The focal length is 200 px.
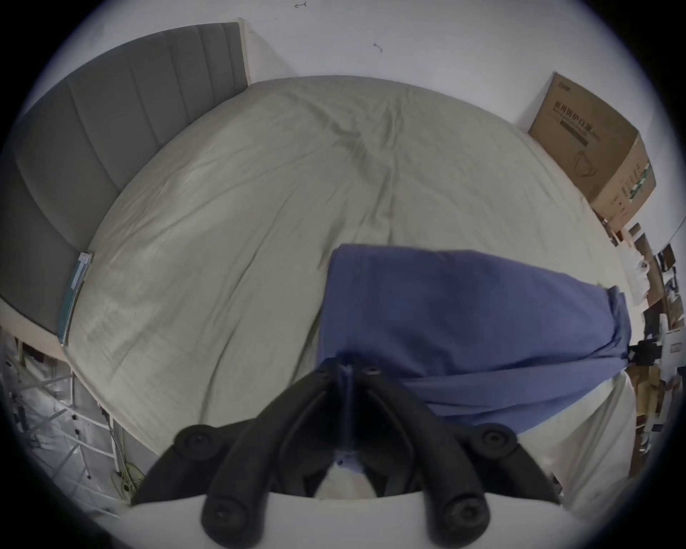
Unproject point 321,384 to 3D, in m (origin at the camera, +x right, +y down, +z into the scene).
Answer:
(-0.009, 0.048, 0.080)

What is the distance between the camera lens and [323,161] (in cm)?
23.3

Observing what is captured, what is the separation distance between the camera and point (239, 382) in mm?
120

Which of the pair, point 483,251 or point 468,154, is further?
point 468,154

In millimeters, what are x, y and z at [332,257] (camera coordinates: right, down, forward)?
(-9, -15, 165)

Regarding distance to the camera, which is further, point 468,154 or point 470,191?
point 468,154

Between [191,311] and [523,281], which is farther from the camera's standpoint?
[523,281]

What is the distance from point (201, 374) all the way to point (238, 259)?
0.10m

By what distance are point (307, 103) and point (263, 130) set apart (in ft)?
0.57

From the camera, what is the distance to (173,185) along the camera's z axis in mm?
219

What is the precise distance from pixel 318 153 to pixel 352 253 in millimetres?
170

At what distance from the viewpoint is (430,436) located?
4.6 cm

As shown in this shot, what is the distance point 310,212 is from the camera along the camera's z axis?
19.2cm

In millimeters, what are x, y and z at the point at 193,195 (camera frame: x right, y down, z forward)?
(-198, -105, 206)

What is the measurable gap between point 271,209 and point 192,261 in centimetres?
9.6

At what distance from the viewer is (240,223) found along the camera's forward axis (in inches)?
7.28

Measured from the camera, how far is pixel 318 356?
13.0 cm

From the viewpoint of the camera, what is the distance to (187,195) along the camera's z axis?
8.16 inches

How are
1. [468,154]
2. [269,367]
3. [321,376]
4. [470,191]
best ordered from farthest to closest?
[468,154], [470,191], [269,367], [321,376]

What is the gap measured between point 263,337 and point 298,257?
71mm

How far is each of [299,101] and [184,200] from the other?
0.38 metres

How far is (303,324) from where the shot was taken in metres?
0.14

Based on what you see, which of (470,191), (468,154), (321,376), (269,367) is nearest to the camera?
(321,376)
